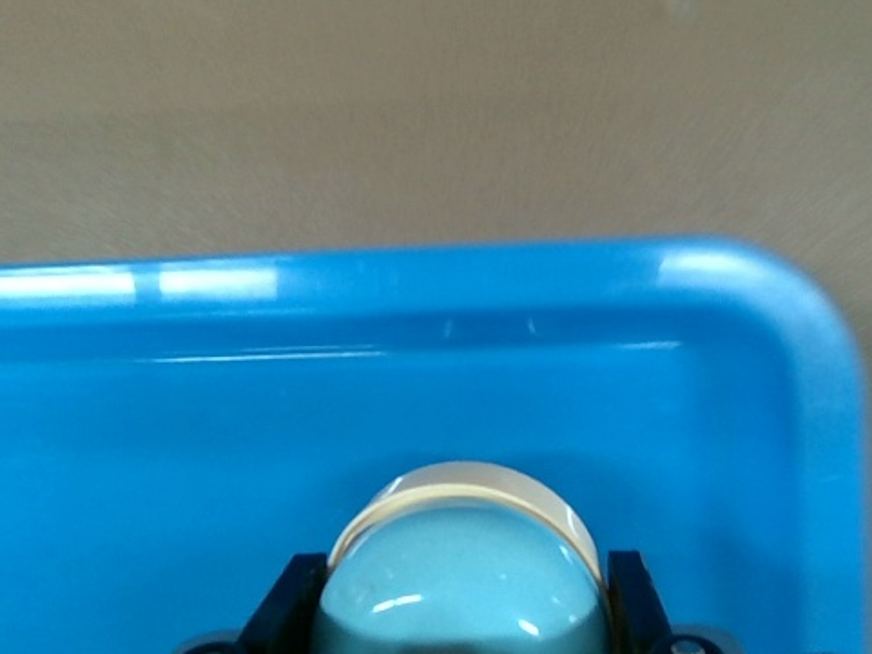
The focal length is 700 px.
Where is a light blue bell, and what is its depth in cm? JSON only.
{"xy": [466, 586], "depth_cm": 12.2}
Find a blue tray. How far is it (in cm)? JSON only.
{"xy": [470, 368], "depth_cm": 18.0}
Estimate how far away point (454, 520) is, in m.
0.131
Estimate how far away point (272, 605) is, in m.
0.131
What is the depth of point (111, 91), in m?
0.186
